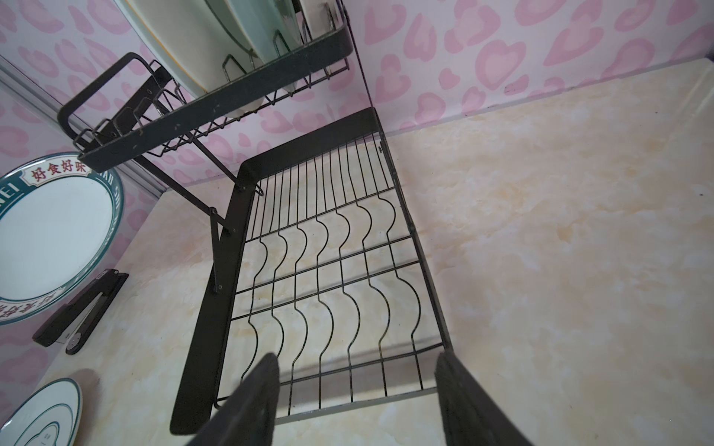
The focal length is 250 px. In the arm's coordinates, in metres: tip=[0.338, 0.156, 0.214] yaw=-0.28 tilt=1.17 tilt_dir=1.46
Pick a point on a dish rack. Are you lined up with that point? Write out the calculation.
Dish rack: pixel (328, 270)
Where the gripper would land if lowered straight down: (426, 408)
Gap right in the image ≈ -0.104 m
Gap up in the image ≈ 0.150 m
Image right, in the arm's axes = (cos(yaw), sin(yaw)) = (cos(-0.28), sin(-0.28)) = (0.961, -0.276)
Image up, in the arm's axes = (-sin(yaw), cos(yaw)) = (0.276, 0.961)
Move = gap right × image right + gap up × image up = -0.104 × (0.961, -0.276) + 0.150 × (0.276, 0.961) = (-0.059, 0.173) m
New position = tip + move = (0.338, 0.156) + (-0.059, 0.173) = (0.279, 0.329) m
Length of the move = √((-0.059)² + 0.173²) = 0.183 m
Lined up (within 0.02 m)? 0.183 ≥ 0.02, so no
